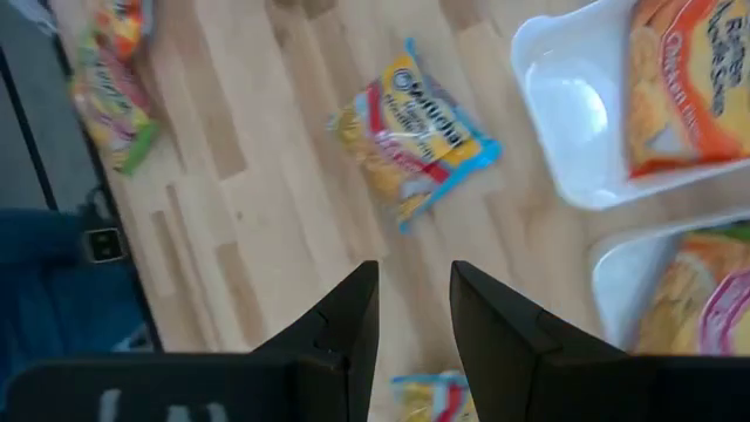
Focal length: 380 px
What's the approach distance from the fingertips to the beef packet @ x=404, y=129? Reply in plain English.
Along where the gripper points, the separation between its tips and the beef packet @ x=404, y=129 is 24.8 centimetres.
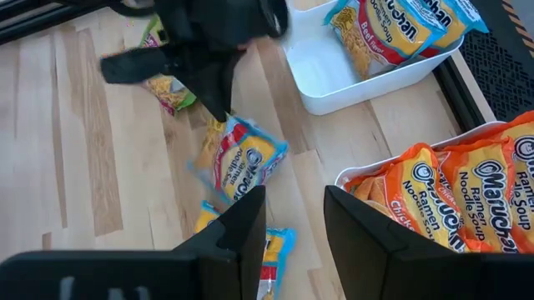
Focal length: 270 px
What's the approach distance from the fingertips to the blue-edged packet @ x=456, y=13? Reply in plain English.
Along where the gripper points, the separation between its tips and the blue-edged packet @ x=456, y=13 is 21.4 centimetres.
